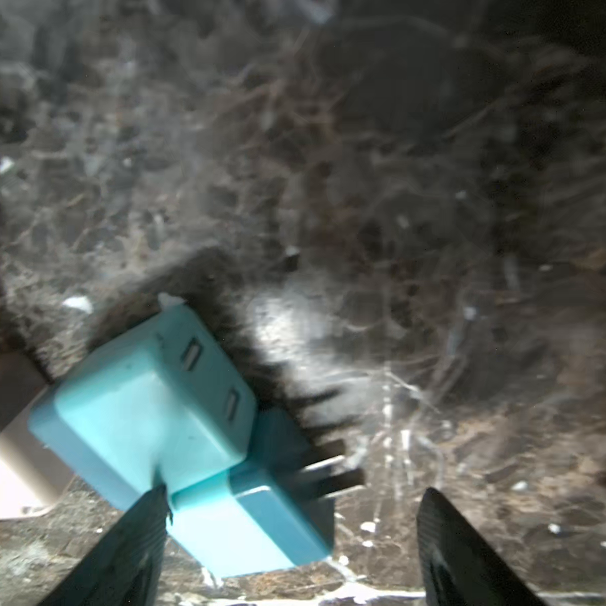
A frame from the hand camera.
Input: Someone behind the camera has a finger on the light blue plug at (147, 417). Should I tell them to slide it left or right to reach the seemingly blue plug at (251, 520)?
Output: Right.
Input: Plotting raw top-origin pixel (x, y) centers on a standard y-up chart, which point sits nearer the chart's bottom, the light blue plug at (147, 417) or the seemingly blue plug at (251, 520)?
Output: The light blue plug.
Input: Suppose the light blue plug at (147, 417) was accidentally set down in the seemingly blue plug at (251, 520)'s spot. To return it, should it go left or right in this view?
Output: Left.
